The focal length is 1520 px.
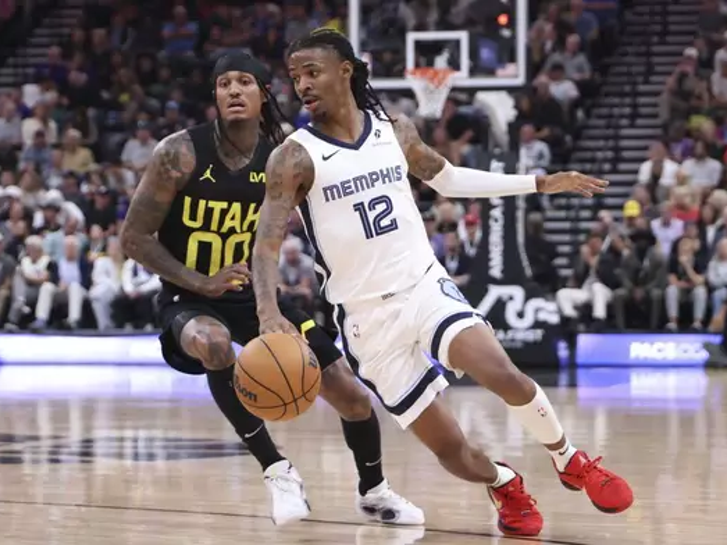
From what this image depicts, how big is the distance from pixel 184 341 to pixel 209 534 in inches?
32.1

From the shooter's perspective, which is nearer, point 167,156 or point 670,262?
point 167,156

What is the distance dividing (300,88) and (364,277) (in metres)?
0.74

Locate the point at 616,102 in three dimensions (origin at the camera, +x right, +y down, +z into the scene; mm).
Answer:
(3129, -2106, 18837)

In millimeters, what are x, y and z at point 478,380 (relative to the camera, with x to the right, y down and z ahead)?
(410, 383, 5410)

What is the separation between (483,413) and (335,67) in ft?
16.7

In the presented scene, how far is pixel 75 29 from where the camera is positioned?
21.5 meters

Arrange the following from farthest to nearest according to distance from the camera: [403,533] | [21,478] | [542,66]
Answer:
[542,66] → [21,478] → [403,533]

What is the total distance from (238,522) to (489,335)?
128 cm

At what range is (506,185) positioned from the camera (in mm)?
5977

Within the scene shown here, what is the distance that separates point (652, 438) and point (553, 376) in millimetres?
4790

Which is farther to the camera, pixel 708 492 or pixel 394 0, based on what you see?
pixel 394 0

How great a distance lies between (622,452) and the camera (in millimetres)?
8097

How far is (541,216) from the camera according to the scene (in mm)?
15929

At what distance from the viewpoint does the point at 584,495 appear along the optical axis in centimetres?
659

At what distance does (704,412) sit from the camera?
10252 millimetres

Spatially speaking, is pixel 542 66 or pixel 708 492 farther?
pixel 542 66

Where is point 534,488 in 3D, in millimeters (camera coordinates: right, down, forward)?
(761, 963, 6780)

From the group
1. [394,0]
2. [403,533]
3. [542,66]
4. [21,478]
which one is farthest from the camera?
[542,66]

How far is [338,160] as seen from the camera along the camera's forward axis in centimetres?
556

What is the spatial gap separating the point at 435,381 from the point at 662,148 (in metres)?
11.5

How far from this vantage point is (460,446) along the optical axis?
566cm

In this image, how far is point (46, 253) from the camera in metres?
16.8
